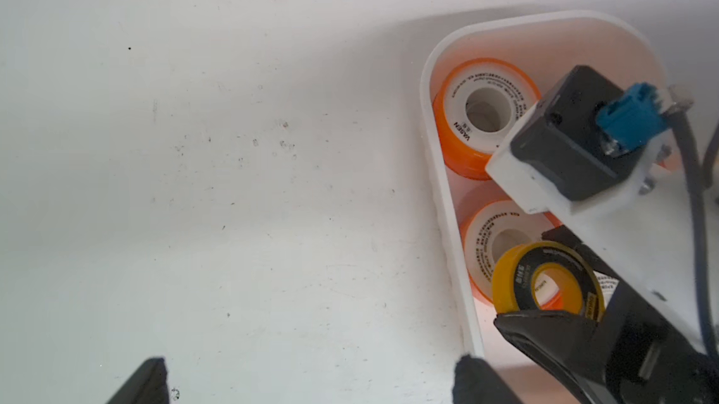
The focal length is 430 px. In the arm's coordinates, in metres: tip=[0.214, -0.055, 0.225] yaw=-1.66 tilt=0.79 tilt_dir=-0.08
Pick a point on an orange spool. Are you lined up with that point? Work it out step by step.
Orange spool: pixel (486, 95)
Spot straight below the gripper: (328, 320)
Error right in the picture ~ 0.110 m
Error up in the picture ~ 0.139 m
Picture right, in the arm's axes = (cos(yaw), sin(yaw)) = (cos(-1.66), sin(-1.66)) = (-0.089, -0.996)
Picture up, in the arm's axes = (-sin(yaw), cos(yaw)) = (0.996, -0.089)
Move = error right * picture right + error up * picture up = 0.110 * (-0.089, -0.996) + 0.139 * (0.996, -0.089) = (0.129, -0.122) m
Goal = tip + move = (0.214, -0.055) + (0.129, -0.122) = (0.343, -0.177) m
Distance to move = sqrt(0.129**2 + (-0.122)**2) = 0.178 m
Lined up (within 0.02 m)? 0.178 >= 0.02, so no
